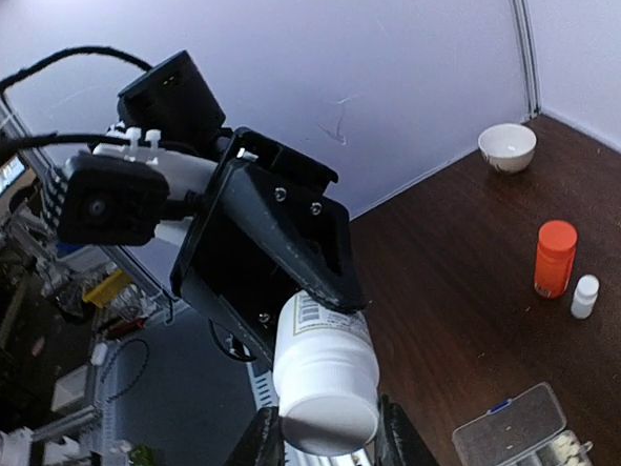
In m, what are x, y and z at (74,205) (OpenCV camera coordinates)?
(-0.091, -0.010, 0.116)

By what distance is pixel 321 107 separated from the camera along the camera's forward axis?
2.107 ft

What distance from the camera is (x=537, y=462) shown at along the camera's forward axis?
0.941 feet

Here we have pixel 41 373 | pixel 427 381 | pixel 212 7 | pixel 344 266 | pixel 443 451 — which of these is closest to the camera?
pixel 344 266

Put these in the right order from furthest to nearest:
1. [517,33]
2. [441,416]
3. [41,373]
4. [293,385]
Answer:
[41,373]
[517,33]
[441,416]
[293,385]

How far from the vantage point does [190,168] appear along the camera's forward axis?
0.564 feet

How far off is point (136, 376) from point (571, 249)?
790 mm

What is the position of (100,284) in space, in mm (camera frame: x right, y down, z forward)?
(-557, 137, 828)

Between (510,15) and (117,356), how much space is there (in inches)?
47.17

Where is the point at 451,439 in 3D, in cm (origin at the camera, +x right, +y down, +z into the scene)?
(16.8, 25.0, 35.9)

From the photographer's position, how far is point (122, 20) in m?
0.451

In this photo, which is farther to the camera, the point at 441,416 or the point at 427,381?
the point at 427,381

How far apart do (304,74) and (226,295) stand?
545 mm

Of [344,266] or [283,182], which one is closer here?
[344,266]

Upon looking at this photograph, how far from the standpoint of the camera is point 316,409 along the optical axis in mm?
83

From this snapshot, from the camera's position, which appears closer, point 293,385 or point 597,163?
point 293,385

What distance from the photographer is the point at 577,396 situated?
31.5cm

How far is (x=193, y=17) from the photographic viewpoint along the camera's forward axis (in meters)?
0.488

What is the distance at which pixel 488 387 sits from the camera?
383mm

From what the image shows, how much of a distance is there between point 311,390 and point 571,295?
49.2 cm

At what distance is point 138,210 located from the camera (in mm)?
140

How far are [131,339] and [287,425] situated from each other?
793mm

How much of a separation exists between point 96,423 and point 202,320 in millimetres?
342
